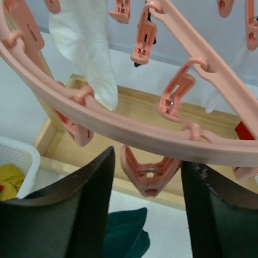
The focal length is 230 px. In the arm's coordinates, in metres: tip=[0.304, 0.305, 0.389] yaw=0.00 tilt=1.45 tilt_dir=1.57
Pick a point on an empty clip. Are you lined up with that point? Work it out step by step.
Empty clip: at (150, 176)
Going straight down, the gripper lands at: (140, 228)
Gap right in the picture ≈ 0.002 m
Gap up in the picture ≈ -0.020 m (as if seen from straight overhead; perspective puts the point's pixel above the landing spot)
Picture right, in the arm's axes = (cos(yaw), sin(yaw)) = (cos(0.00), sin(0.00)) = (1.000, 0.000)
Picture up, in the arm's axes = (-sin(yaw), cos(yaw)) = (0.000, 1.000)
Move = gap right × picture right + gap up × picture up = 0.002 × (1.000, 0.000) + (-0.020) × (0.000, 1.000) = (0.002, -0.020) m
Target = tip + move = (0.304, 0.305) + (0.002, -0.020) = (0.306, 0.285) m
Length of the move = √(0.002² + (-0.020)²) = 0.02010 m
Lined up (within 0.02 m)? 0.02010 ≥ 0.02, so no
